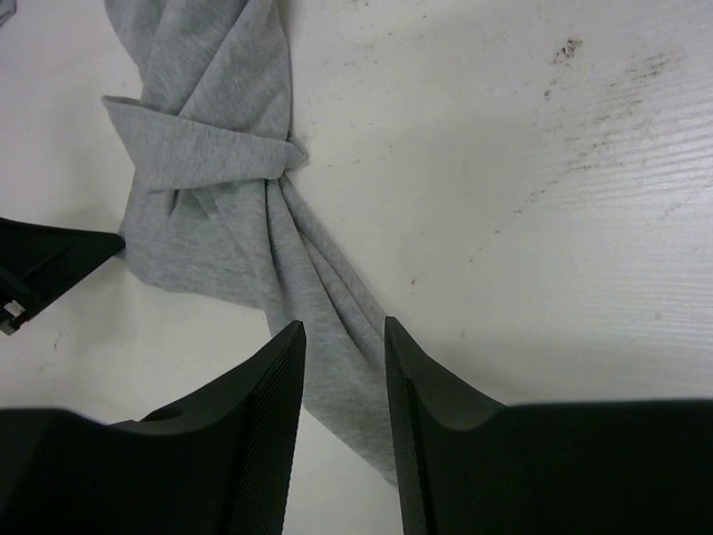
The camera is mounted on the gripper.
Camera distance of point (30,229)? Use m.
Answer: Estimated at 0.294 m.
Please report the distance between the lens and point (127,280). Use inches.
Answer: About 13.7 in from the camera.
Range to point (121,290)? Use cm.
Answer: I'd estimate 35.2 cm.
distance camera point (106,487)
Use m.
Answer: About 0.044 m.
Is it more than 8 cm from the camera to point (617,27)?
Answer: Yes.
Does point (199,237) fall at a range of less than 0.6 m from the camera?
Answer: Yes.
